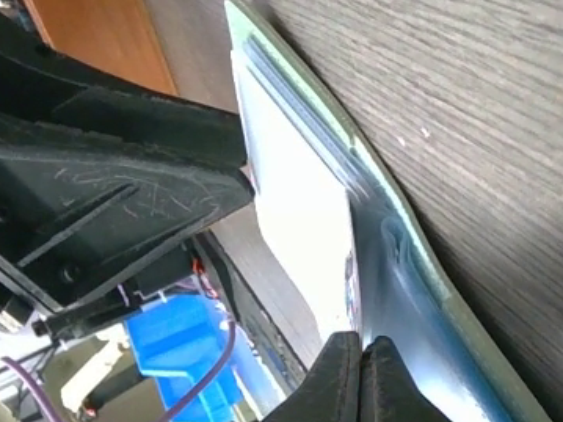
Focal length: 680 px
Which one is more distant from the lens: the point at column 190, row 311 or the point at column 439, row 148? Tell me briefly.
The point at column 190, row 311 is farther.

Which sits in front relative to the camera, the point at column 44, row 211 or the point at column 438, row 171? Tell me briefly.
That's the point at column 438, row 171.

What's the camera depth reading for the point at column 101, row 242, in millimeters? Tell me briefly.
Estimated at 236 millimetres.

